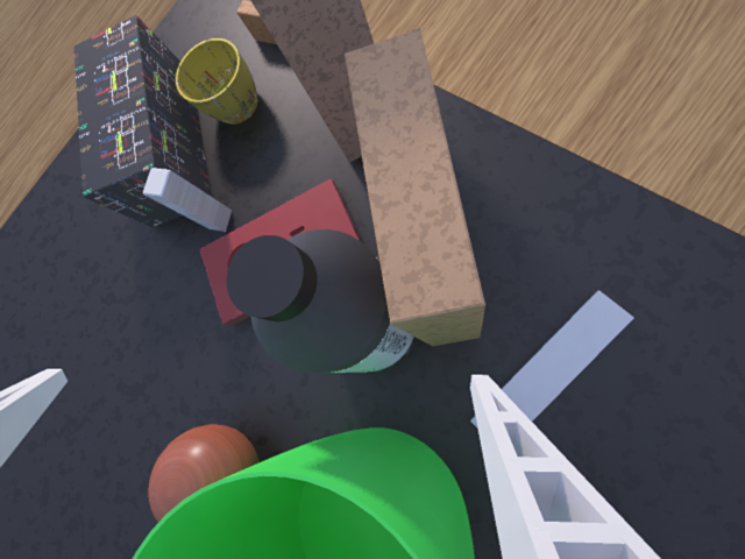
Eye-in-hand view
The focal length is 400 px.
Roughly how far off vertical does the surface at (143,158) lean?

90°

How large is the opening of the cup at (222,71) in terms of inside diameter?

5.5 cm

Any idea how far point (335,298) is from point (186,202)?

19.0 cm

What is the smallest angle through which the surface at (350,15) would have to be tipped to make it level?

90°

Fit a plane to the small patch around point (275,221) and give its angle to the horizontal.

0°

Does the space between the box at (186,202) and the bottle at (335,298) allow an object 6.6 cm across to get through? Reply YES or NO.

YES

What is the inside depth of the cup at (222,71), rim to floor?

3.7 cm

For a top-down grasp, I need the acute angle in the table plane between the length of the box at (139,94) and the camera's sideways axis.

75°

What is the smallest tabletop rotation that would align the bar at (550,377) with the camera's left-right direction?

44°

